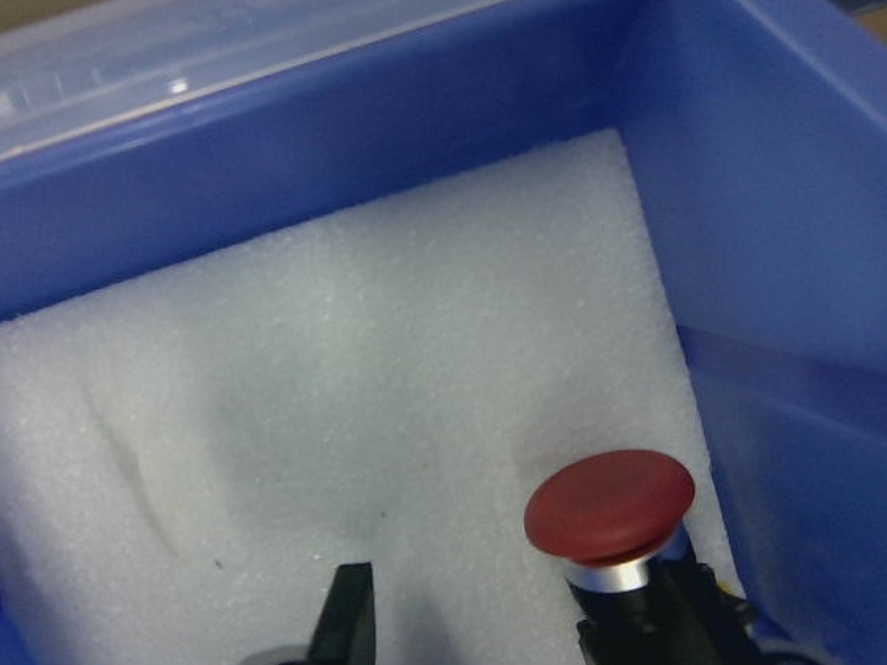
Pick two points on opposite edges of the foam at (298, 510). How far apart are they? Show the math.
Physical size ≈ 17.3 cm
Endpoints: (5, 602), (689, 389)
Apparent size = √((689 - 5)² + (602 - 389)²) = 716 px
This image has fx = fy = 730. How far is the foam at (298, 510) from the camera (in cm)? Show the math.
Distance from the camera = focal length × physical size / apparent size = 730 × 17.3 / 716 = 17.6 cm
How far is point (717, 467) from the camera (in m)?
0.185
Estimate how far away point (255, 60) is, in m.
0.127
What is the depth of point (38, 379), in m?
0.165
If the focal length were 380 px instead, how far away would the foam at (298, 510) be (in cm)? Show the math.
Distance from the camera = focal length × physical size / apparent size = 380 × 17.3 / 716 = 9.2 cm
